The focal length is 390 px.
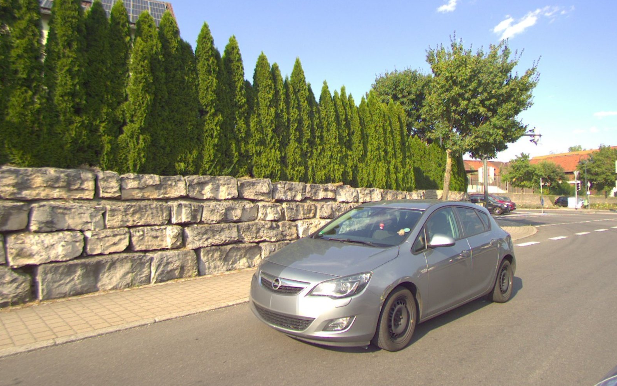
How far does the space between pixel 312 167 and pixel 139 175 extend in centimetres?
490

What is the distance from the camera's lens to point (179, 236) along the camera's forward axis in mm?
6885

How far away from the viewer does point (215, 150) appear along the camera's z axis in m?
8.26

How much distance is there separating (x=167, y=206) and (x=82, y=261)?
1.70m

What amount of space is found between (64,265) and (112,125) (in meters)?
2.54

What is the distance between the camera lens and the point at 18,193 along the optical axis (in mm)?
5472

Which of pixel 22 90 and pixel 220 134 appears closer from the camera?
pixel 22 90

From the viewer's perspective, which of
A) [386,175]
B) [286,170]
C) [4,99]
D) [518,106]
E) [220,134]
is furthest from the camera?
[518,106]

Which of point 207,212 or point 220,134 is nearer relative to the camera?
point 207,212

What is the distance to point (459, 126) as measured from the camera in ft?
55.8

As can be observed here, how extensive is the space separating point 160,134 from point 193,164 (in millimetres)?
873

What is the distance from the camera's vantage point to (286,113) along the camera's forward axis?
991 cm

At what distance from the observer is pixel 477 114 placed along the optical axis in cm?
1713

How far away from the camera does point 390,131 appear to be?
1385 cm

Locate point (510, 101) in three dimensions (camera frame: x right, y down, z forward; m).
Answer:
(7.68, -3.33, 14.92)

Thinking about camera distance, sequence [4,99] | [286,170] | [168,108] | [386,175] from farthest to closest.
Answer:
[386,175], [286,170], [168,108], [4,99]

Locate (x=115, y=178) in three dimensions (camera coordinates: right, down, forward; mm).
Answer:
(-3244, -236, 6395)

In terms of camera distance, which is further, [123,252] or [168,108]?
[168,108]

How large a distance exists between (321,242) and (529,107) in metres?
14.3

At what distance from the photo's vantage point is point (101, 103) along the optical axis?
6.67 m

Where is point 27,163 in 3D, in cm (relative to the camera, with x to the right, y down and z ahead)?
(-423, -43, 568)

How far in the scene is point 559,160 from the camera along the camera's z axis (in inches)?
2754

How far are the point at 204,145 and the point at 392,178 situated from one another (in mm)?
7510
